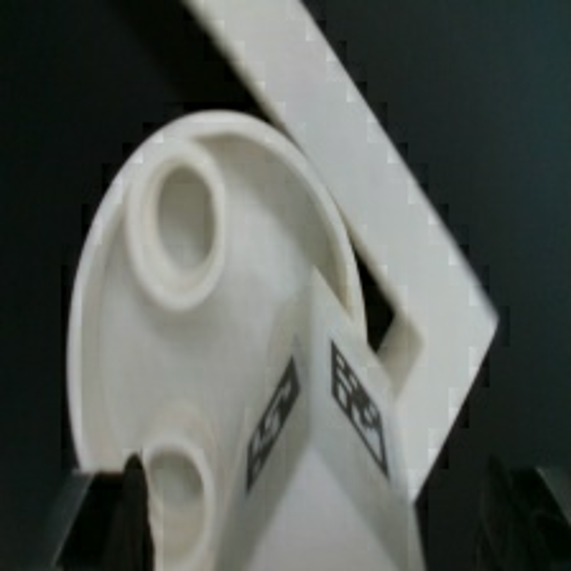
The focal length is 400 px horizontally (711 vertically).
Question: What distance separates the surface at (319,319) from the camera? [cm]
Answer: 12.0cm.

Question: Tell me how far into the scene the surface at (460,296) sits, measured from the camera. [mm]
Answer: 146mm.

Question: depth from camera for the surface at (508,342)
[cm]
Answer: 18.0cm.

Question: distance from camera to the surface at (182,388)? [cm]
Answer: 16.0cm.

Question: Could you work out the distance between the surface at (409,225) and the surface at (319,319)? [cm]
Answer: 4.3cm.

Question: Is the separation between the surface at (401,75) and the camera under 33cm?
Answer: Yep.

